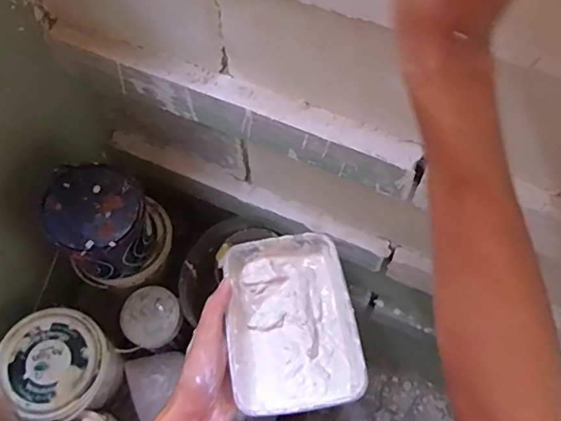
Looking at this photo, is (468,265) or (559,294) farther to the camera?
(559,294)

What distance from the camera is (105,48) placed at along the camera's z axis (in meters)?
0.714

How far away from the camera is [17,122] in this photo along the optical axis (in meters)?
0.772

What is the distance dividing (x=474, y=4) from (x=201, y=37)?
0.437 metres

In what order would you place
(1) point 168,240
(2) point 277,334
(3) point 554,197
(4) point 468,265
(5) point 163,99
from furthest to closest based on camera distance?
(1) point 168,240, (5) point 163,99, (3) point 554,197, (2) point 277,334, (4) point 468,265

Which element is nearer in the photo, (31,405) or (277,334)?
(277,334)

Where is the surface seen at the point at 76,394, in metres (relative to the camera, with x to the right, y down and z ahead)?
(-0.330, 0.298, 0.817)

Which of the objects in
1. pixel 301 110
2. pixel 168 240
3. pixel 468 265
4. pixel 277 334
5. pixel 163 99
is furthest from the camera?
pixel 168 240

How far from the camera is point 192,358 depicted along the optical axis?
1.408ft

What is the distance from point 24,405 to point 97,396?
134mm

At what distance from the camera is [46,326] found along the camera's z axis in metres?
0.853

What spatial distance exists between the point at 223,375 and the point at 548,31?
0.396 meters

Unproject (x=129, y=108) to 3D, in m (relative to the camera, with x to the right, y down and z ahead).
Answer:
(-0.266, -0.181, 0.862)

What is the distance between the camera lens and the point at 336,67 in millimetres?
582

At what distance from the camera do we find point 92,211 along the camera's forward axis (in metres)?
0.768

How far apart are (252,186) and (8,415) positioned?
0.519 metres

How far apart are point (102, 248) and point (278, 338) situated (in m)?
0.382

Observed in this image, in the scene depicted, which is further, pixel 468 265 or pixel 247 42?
pixel 247 42

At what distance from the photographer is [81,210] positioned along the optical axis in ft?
2.511

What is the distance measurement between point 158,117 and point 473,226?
0.684 meters

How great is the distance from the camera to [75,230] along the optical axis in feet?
2.489

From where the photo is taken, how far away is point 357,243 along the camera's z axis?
84.5cm

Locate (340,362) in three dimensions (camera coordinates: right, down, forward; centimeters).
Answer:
(5.6, 13.9, 45.5)
